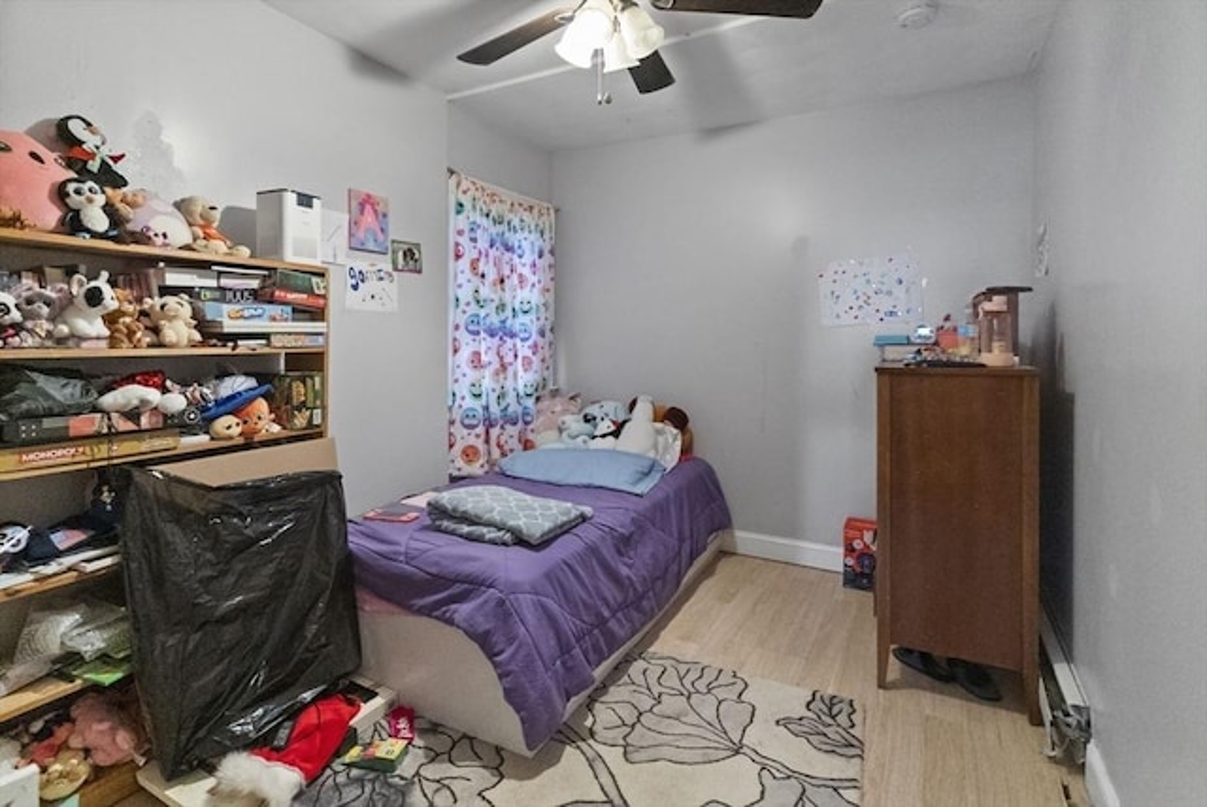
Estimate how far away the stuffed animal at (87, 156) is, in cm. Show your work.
Edges: (56, 121), (124, 188)
True span: about 27.1 cm
Span in the image = sqrt((124 - 56)^2 + (188 - 121)^2) = 95 px
Focal length: about 620 px
Depth = focal length * true span / span in the image = 620 * 27.1 / 95 = 176.9 cm
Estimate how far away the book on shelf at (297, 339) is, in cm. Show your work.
Edges: (268, 340), (326, 339)
True span: about 20.3 cm
Span in the image = sqrt((326 - 268)^2 + (340 - 339)^2) = 58 px
Depth = focal length * true span / span in the image = 620 * 20.3 / 58 = 217.0 cm
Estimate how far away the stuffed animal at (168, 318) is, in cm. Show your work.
Edges: (164, 296), (180, 347)
True span: about 16.2 cm
Span in the image = sqrt((180 - 164)^2 + (347 - 296)^2) = 53 px
Depth = focal length * true span / span in the image = 620 * 16.2 / 53 = 189.5 cm
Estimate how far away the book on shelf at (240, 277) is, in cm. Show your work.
Edges: (210, 269), (269, 274)
True span: about 19.7 cm
Span in the image = sqrt((269 - 210)^2 + (274 - 269)^2) = 59 px
Depth = focal length * true span / span in the image = 620 * 19.7 / 59 = 207.0 cm
